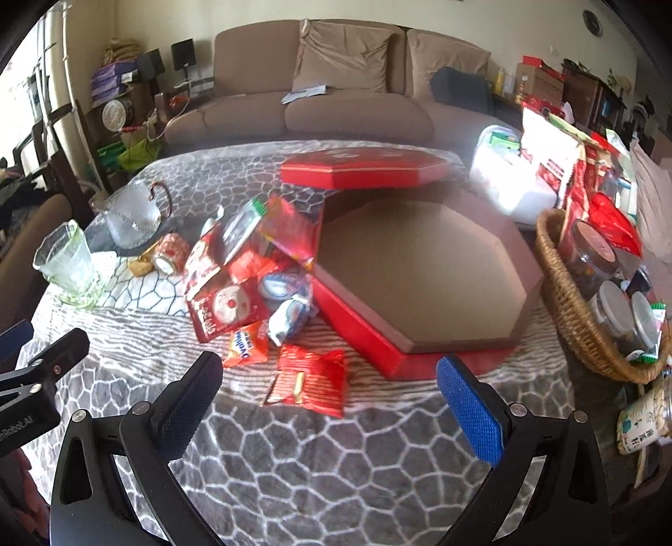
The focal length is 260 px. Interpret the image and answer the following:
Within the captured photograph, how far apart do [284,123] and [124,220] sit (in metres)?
0.865

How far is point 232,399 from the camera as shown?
0.203m

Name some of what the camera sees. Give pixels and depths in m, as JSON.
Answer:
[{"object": "red lid", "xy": [363, 166], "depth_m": 0.285}, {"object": "white-and-blue wrapped sweet", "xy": [290, 321], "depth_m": 0.229}, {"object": "orange packet", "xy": [245, 344], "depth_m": 0.217}, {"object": "red snack packet", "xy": [311, 379], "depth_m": 0.190}, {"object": "open red octagonal box", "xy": [424, 273], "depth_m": 0.284}]

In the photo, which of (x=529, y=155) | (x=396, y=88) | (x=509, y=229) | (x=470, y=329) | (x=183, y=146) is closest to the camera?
(x=470, y=329)

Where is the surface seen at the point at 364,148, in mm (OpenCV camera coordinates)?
(63, -242, 435)

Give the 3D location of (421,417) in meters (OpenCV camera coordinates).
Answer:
(0.081, 0.122, 0.195)

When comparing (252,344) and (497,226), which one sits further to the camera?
(497,226)

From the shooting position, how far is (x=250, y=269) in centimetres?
26.0

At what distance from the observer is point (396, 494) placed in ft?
0.494

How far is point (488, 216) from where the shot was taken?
306 mm

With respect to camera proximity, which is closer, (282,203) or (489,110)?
(282,203)

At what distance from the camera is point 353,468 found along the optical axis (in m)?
0.168

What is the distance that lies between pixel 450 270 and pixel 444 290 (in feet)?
0.120

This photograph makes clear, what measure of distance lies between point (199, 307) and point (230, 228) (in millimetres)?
102

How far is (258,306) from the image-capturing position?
249mm

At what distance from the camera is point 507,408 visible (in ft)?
0.206

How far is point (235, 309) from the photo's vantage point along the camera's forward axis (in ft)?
0.763

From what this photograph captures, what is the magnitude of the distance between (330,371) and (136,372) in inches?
8.23
